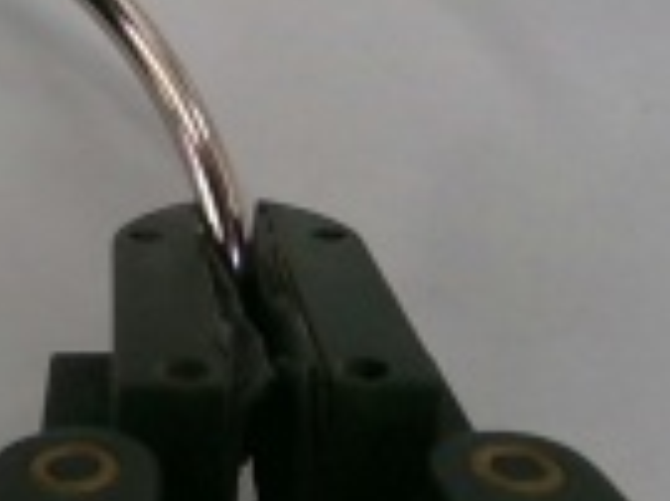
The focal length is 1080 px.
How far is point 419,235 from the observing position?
0.140 meters

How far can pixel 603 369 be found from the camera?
14.2 centimetres

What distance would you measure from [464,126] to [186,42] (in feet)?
0.119

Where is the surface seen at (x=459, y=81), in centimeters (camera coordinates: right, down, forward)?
(1.5, -2.1, 13.7)

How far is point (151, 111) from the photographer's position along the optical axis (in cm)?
13.8

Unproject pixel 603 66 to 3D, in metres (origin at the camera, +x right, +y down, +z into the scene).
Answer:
(0.031, -0.022, 0.136)

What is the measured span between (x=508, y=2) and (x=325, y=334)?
67mm

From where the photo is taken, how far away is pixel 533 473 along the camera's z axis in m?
0.075

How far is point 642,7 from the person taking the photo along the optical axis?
135mm

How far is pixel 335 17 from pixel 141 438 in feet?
0.243

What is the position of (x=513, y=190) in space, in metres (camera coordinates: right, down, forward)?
(0.021, -0.007, 0.139)

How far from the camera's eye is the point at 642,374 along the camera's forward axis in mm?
142

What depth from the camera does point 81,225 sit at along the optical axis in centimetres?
14.0

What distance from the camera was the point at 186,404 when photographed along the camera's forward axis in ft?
0.254

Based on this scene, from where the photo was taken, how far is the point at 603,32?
13.6cm

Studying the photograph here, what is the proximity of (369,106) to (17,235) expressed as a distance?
0.162 ft
